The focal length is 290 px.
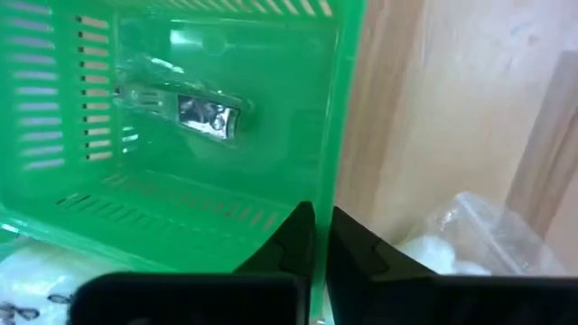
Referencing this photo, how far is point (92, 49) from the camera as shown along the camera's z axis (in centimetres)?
15.2

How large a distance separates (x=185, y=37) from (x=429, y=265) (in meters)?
0.163

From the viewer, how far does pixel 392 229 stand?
0.144m

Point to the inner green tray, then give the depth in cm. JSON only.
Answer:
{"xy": [208, 171], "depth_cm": 16.4}

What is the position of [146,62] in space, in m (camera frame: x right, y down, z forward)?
(-0.078, -0.056, 0.159)

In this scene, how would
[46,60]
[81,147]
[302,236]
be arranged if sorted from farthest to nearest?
[81,147]
[46,60]
[302,236]

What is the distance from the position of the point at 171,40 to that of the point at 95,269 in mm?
123

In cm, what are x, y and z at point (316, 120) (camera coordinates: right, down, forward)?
(1.3, -2.1, 14.0)

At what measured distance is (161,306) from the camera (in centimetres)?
3.4

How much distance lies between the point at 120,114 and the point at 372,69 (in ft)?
0.469

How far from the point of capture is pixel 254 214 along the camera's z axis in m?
0.150

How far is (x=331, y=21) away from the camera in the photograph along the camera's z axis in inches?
5.04

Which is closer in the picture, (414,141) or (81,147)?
(414,141)

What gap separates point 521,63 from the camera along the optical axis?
4.52 inches

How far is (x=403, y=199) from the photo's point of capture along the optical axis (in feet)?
0.458

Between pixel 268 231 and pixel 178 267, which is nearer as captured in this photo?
pixel 178 267

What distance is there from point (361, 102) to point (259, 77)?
0.051 metres

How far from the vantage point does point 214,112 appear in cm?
14.8

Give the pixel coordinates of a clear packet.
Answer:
(181,106)
